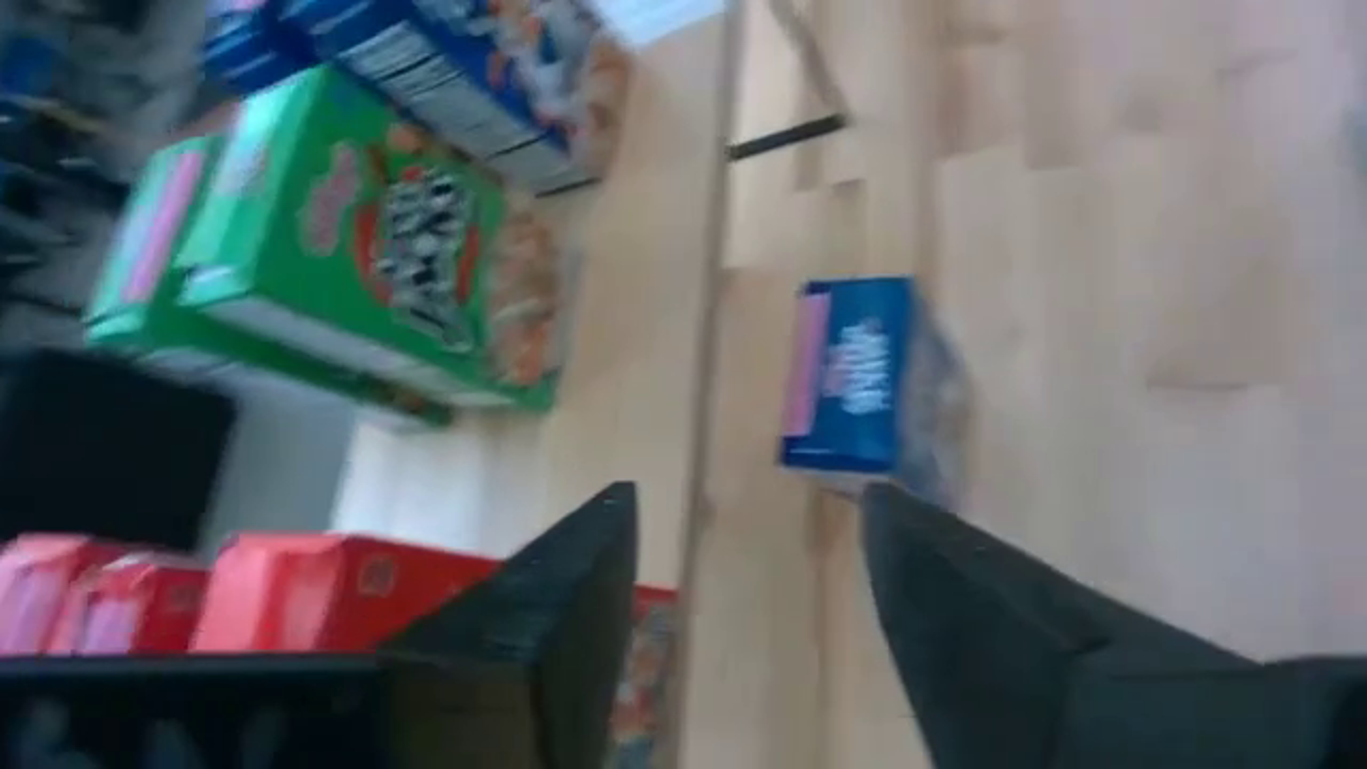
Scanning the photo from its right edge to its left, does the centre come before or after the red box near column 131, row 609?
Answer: Before
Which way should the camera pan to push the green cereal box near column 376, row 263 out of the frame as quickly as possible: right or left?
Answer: Right
